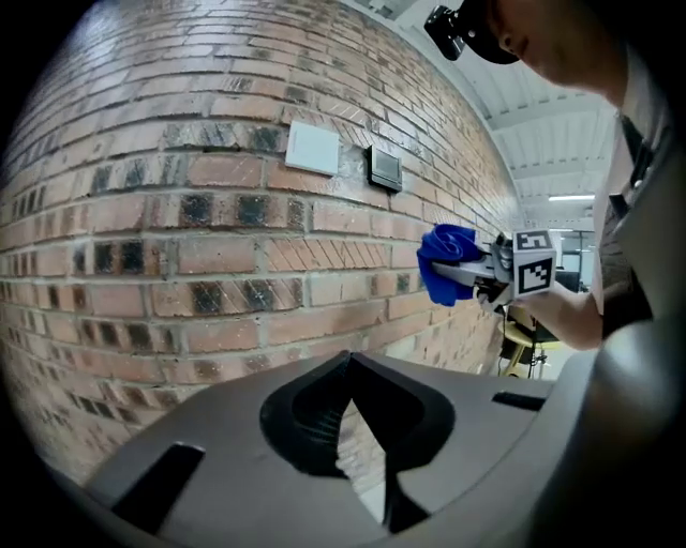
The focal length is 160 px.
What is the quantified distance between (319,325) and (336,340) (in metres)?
0.049

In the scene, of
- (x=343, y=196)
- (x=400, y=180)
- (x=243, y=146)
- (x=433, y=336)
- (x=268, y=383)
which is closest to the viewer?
(x=268, y=383)

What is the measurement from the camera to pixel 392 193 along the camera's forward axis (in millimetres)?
332

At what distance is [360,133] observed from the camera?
278mm

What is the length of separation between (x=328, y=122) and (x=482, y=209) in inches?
34.08

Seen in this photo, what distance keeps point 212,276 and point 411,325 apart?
440 mm

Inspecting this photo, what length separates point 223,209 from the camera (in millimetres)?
184

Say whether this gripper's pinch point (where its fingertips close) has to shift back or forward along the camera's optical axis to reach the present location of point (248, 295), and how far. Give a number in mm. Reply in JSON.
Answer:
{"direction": "forward", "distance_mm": 103}

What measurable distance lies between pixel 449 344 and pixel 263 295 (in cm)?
68.4

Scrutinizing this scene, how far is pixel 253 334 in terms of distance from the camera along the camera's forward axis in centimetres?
21.9

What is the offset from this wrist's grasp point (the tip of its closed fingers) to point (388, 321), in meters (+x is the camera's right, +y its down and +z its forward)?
(0.090, 0.061, 0.247)

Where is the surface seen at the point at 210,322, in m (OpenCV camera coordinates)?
(-0.194, 0.073, 0.187)

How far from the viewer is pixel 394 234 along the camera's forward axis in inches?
13.53

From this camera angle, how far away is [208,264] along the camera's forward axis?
182mm

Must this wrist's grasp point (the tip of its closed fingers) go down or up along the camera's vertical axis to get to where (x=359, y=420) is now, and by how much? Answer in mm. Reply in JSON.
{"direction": "down", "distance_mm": 347}

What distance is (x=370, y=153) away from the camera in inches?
11.19

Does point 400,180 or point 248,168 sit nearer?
point 248,168

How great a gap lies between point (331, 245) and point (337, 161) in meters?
0.152

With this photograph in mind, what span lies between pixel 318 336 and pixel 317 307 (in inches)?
2.16

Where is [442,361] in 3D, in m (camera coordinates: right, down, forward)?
(0.385, 0.357, 0.544)

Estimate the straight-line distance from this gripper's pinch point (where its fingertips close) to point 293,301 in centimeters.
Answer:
16.5

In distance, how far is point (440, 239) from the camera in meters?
0.225

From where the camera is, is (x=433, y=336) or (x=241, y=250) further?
(x=433, y=336)

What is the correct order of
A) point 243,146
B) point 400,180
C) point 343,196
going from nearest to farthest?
point 243,146 → point 343,196 → point 400,180

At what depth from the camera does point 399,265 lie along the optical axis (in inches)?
14.06

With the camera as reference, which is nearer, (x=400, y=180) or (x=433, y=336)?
(x=400, y=180)

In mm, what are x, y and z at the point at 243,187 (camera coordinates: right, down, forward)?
(-146, -122, 194)
